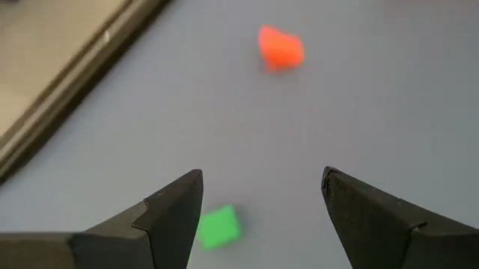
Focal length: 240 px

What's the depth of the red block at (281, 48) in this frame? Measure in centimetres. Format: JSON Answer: {"answer_cm": 25.2}
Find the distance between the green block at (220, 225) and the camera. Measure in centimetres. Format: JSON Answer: {"answer_cm": 22.4}
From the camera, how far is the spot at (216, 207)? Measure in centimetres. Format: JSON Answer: {"answer_cm": 24.5}
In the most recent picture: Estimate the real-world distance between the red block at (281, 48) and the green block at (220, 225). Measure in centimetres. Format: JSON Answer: {"answer_cm": 18.7}
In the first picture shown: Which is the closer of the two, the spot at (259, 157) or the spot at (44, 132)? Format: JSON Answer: {"answer": "spot at (259, 157)"}
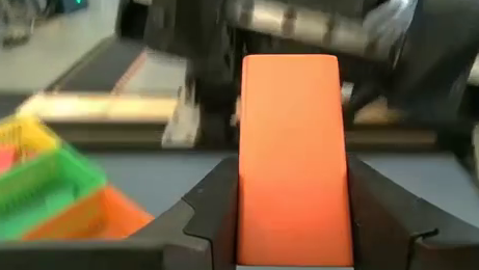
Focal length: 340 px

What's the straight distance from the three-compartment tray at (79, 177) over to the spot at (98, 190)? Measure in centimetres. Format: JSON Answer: {"answer_cm": 6.1}
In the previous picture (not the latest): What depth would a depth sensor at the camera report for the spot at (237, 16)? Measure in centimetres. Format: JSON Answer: {"answer_cm": 29.7}
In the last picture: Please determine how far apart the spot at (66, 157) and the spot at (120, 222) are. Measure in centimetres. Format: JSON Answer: {"answer_cm": 12.3}
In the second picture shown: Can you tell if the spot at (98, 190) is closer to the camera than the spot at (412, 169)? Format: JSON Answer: {"answer": true}
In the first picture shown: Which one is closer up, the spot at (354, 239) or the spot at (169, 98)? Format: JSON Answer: {"answer": "spot at (354, 239)"}
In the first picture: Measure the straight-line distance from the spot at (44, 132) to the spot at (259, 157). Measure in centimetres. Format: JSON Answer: {"answer_cm": 26.4}
